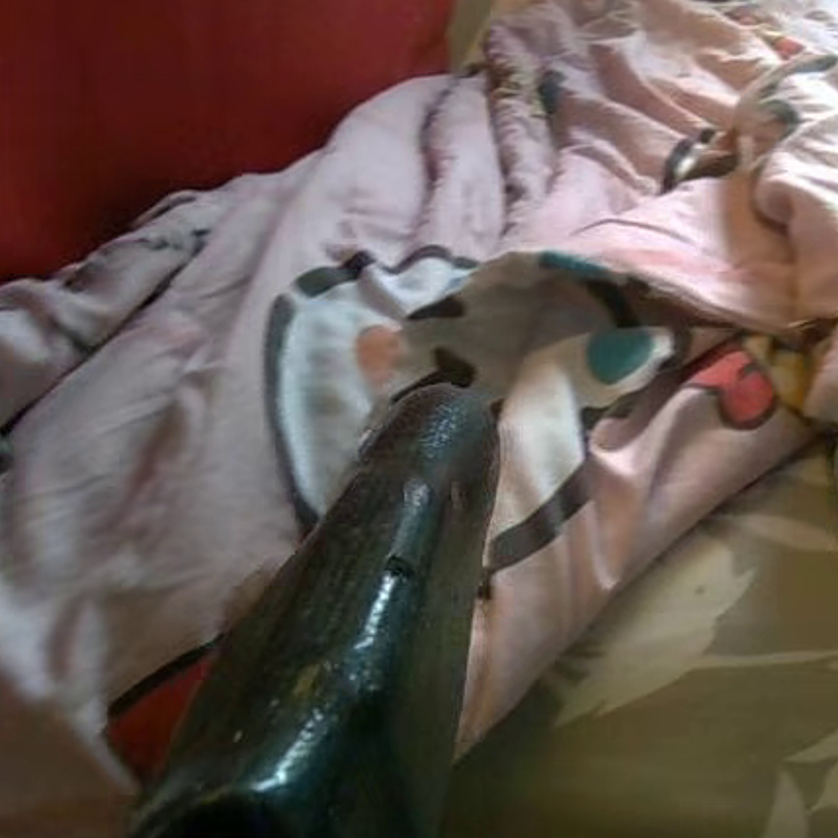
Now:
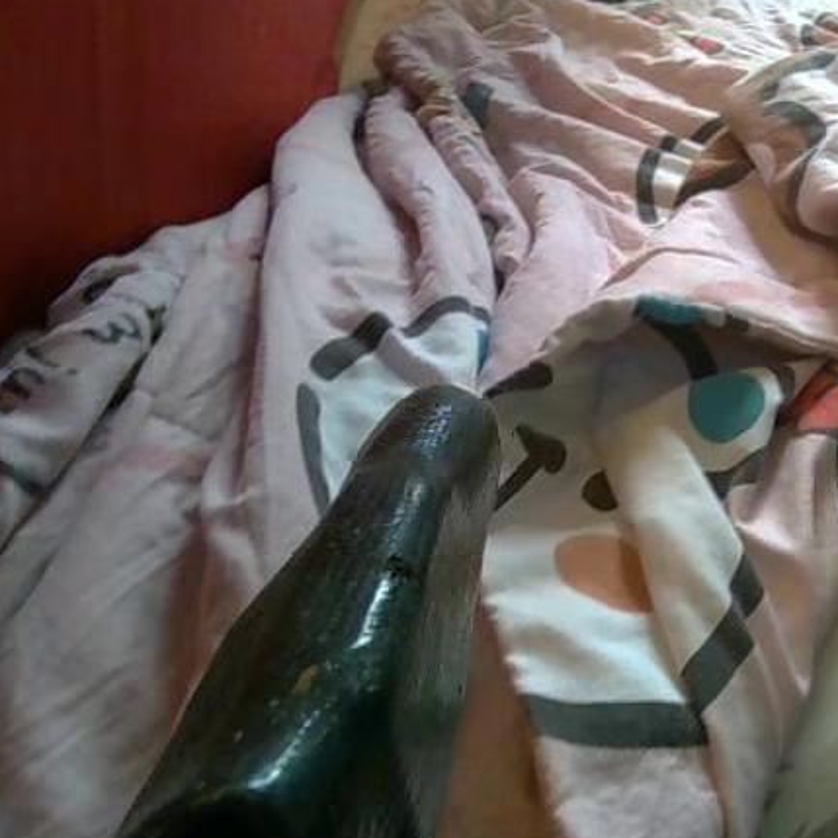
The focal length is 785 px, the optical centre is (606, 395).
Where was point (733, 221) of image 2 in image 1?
[708, 205]
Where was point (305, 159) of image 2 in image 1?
[360, 126]
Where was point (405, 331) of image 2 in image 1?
[386, 268]
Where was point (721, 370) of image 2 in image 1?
[636, 326]
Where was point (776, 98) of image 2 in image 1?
[771, 96]
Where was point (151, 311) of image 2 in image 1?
[197, 232]
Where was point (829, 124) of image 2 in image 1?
[802, 121]
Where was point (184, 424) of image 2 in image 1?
[196, 317]
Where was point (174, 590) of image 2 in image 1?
[150, 428]
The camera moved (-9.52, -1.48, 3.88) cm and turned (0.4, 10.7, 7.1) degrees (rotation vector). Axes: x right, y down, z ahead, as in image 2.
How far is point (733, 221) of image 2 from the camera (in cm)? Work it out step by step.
In image 1: (708, 205)
Lens distortion: small
Without the rotation = (708, 205) rotated by (-0.4, -10.7, -7.1) degrees = (537, 210)
Shift in x = 537 - 733 = -196 px
Pixels from centre = 537 - 606 = -69 px
Depth = (focal length * move right - pixels from centre * move ahead) / shift = (785 * (-9.52) - (-69) * 3.88) / (-196) = (-7473.2 - (-267.72)) / (-196) = -7205.48 / (-196) = 36.8 cm
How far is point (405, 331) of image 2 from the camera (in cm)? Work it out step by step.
In image 1: (386, 268)
Lens distortion: small
Without the rotation = (386, 268) rotated by (-0.4, -10.7, -7.1) degrees = (202, 304)
Shift in x = 202 - 405 = -203 px
Pixels from centre = 202 - 606 = -404 px
Depth = (focal length * move right - pixels from centre * move ahead) / shift = (785 * (-9.52) - (-404) * 3.88) / (-203) = (-7473.2 - (-1567.52)) / (-203) = -5905.68 / (-203) = 29.1 cm
